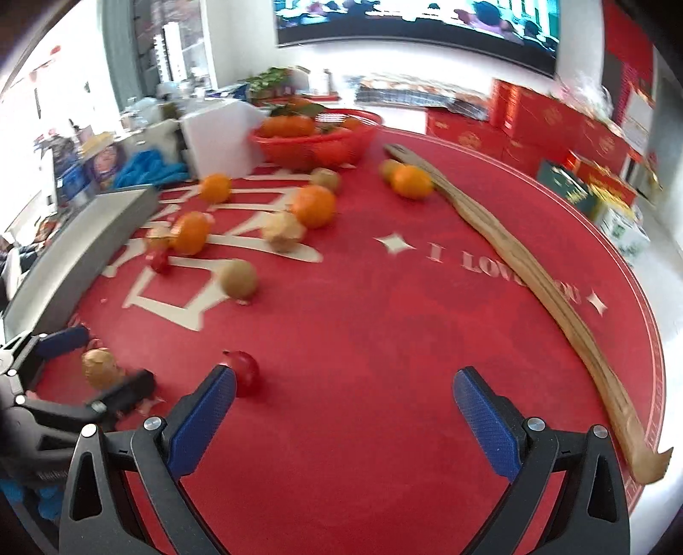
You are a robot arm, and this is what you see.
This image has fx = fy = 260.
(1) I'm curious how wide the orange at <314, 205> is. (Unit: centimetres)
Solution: Close to 3.4 centimetres.
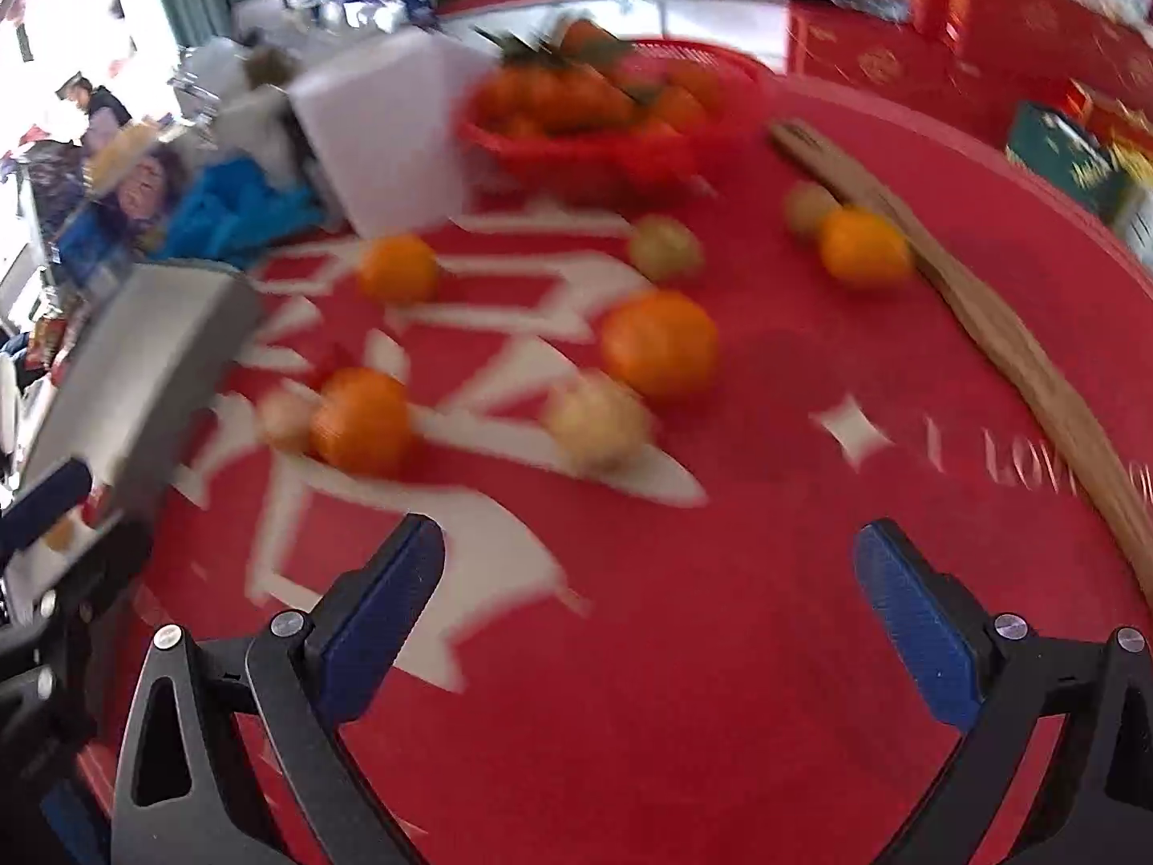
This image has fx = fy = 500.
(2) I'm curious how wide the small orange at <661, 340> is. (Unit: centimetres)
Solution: Close to 3.8 centimetres.
